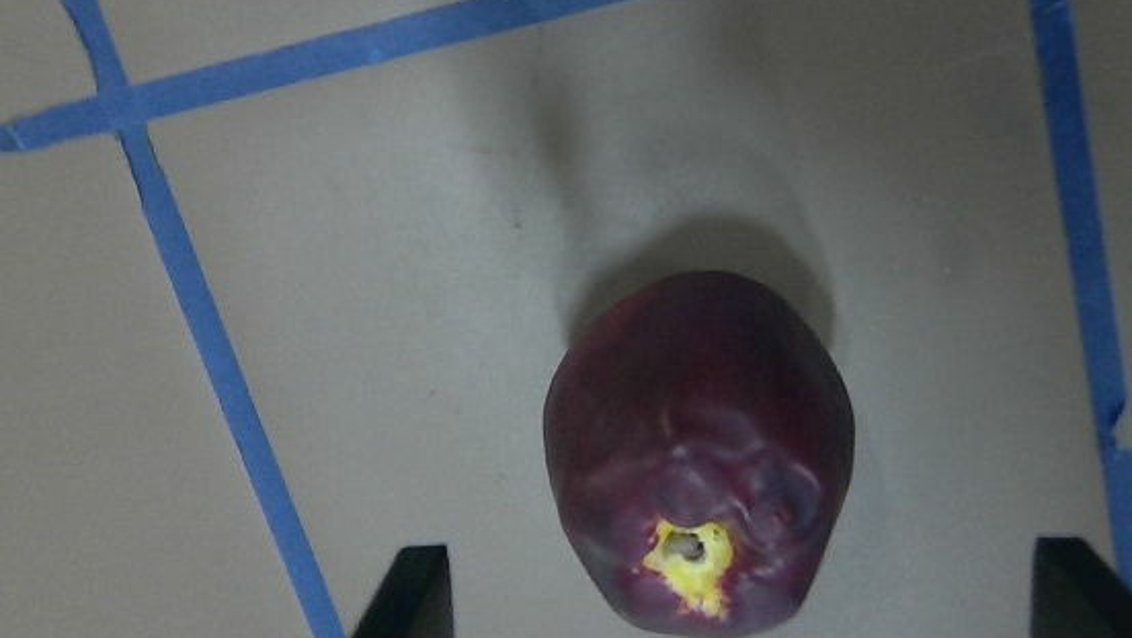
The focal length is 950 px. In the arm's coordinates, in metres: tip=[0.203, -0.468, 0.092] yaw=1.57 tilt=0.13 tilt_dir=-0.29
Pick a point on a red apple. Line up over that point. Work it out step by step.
Red apple: pixel (700, 411)
Going straight down, the gripper lands at: (729, 457)
Gap right in the picture ≈ -0.006 m
Gap up in the picture ≈ 0.008 m
Picture right, in the arm's axes = (cos(yaw), sin(yaw)) = (cos(1.57), sin(1.57)) = (0.001, 1.000)
Picture up, in the arm's axes = (-sin(yaw), cos(yaw)) = (-1.000, 0.001)
Move = gap right × picture right + gap up × picture up = -0.006 × (0.001, 1.000) + 0.008 × (-1.000, 0.001) = (-0.008, -0.006) m
Goal = tip + move = (0.203, -0.468) + (-0.008, -0.006) = (0.195, -0.474) m
Length of the move = √((-0.008)² + (-0.006)²) = 0.010 m
Lined up before moving (within 0.02 m)? 0.010 < 0.02, so yes
